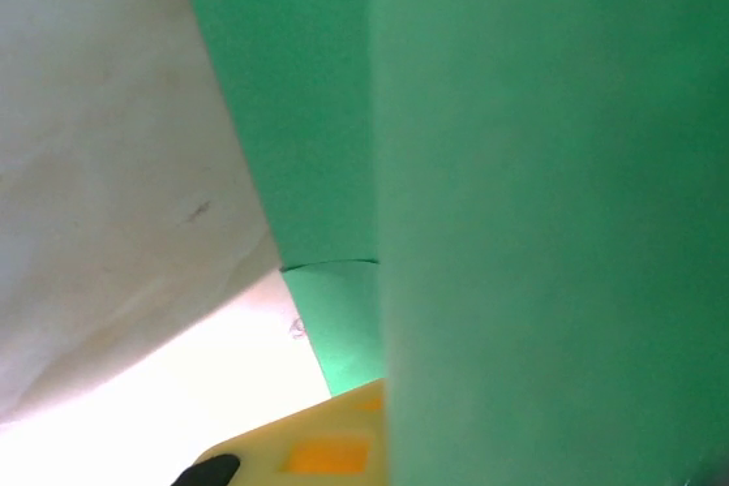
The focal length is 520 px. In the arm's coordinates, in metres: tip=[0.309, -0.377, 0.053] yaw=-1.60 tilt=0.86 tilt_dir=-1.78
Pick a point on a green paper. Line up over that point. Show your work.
Green paper: at (334, 295)
Spot straight below the gripper: (297, 314)
Error right in the image ≈ 0.007 m
Error up in the image ≈ 0.005 m
Image right, in the arm's axes = (cos(yaw), sin(yaw)) = (cos(-1.60), sin(-1.60)) = (-0.029, -1.000)
Image up, in the arm's axes = (-sin(yaw), cos(yaw)) = (1.000, -0.029)
Move = error right × image right + error up × image up = 0.007 × (-0.029, -1.000) + 0.005 × (1.000, -0.029) = (0.005, -0.007) m
New position = tip + move = (0.309, -0.377) + (0.005, -0.007) = (0.314, -0.384) m
Length of the move = √(0.005² + (-0.007)²) = 0.009 m
Lined up before moving (within 0.02 m)? 0.009 < 0.02, so yes
